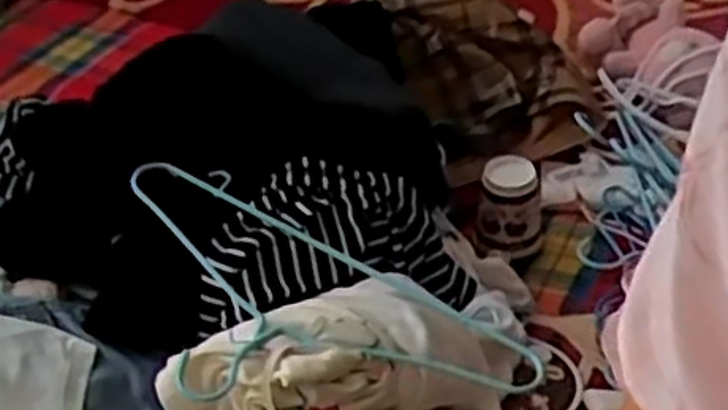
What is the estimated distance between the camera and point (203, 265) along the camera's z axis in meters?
0.93

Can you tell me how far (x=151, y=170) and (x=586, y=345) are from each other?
1.649 feet

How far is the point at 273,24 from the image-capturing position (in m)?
1.24

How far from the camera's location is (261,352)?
84.7cm

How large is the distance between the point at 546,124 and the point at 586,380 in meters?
0.43

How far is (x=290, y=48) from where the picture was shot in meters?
1.23

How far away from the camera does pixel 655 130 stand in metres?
1.37

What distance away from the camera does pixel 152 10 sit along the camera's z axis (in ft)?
5.54

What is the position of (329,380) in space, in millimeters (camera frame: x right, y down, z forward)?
(-29, 150, 837)

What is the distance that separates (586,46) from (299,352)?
797 millimetres

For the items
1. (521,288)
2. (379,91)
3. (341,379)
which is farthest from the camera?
(379,91)

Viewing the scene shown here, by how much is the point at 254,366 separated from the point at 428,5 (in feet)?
2.63

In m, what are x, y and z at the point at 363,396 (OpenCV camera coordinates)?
(-0.001, 0.167, 0.857)

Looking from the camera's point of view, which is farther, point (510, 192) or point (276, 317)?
point (510, 192)

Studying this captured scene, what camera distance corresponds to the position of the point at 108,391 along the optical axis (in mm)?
941

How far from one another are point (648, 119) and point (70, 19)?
0.96 meters

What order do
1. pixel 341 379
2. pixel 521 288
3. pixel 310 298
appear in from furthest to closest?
pixel 521 288 → pixel 310 298 → pixel 341 379

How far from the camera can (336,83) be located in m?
1.27

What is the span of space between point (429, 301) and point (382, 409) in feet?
0.38

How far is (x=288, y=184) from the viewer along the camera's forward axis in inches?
37.84

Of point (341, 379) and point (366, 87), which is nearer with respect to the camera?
point (341, 379)

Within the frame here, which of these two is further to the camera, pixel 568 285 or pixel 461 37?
pixel 461 37

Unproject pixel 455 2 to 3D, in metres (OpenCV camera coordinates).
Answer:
(0.135, -0.302, 1.463)
